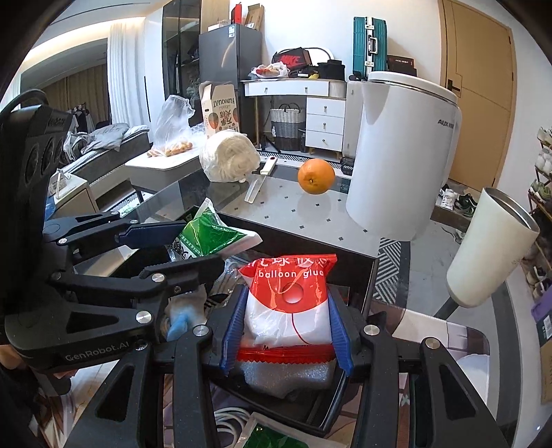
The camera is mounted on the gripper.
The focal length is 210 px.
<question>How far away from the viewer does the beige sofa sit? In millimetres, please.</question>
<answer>I don't see a beige sofa.</answer>
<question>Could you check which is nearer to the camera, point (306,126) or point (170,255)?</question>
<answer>point (170,255)</answer>
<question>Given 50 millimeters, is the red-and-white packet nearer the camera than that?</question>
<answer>nope</answer>
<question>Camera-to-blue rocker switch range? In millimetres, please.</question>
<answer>I'd need a view that shows the blue rocker switch, and this one doesn't.</answer>
